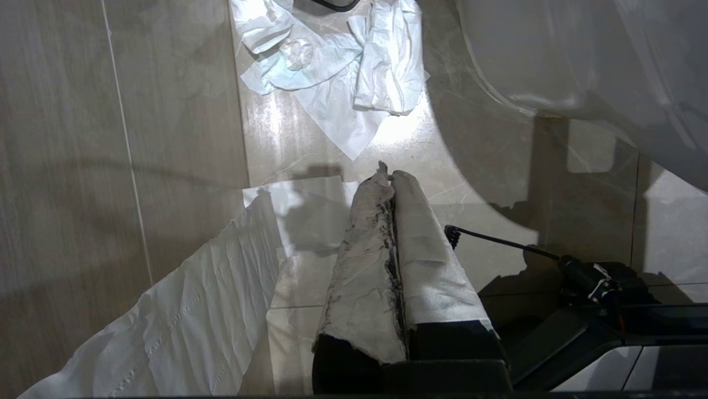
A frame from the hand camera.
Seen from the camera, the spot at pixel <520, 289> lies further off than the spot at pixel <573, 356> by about 0.253 m.
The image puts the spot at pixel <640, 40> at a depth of 0.264 m.
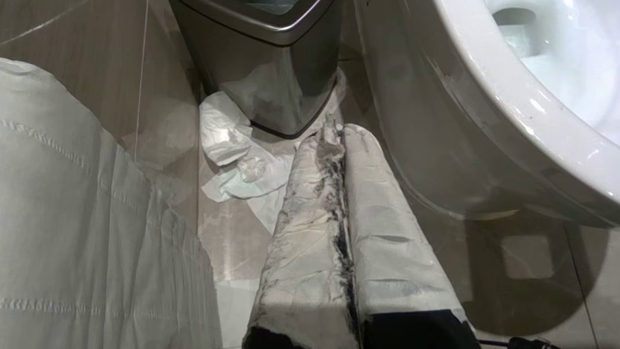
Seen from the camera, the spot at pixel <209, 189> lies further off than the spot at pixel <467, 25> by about 0.337 m.
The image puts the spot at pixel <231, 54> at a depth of 0.645 m.
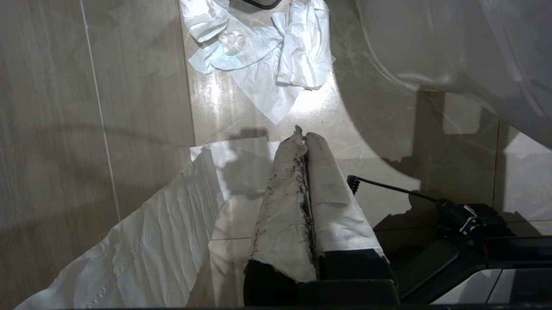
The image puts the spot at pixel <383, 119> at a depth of 0.592 m.
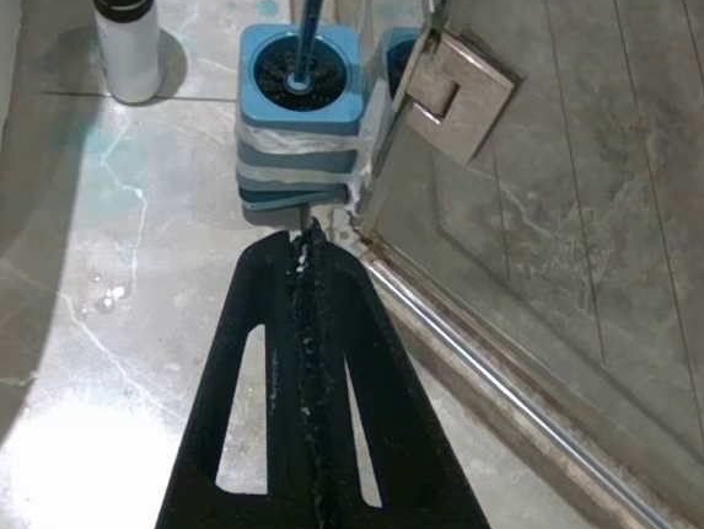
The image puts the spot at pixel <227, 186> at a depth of 0.751 m.
